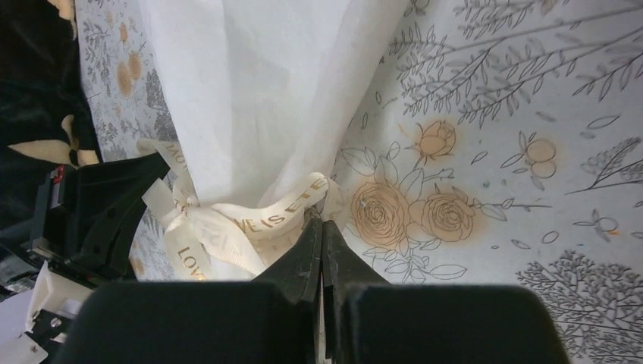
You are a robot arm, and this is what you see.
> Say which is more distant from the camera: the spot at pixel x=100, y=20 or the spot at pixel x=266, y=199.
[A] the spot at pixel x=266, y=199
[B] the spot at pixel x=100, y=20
[B] the spot at pixel x=100, y=20
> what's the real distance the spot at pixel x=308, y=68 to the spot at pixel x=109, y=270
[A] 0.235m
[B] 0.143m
[A] 0.235m
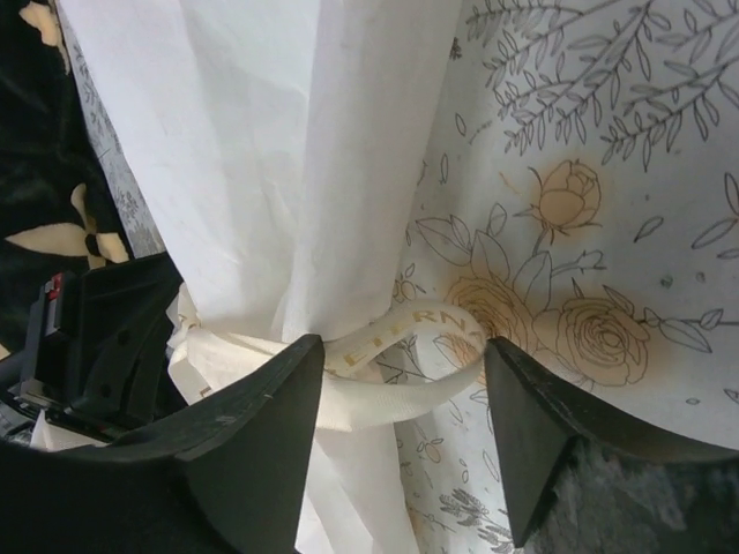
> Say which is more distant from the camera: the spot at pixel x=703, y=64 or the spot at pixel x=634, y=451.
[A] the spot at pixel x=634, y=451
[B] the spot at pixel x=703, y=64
[B] the spot at pixel x=703, y=64
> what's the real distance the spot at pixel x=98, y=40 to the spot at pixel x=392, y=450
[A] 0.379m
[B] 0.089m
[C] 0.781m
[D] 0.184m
[D] 0.184m
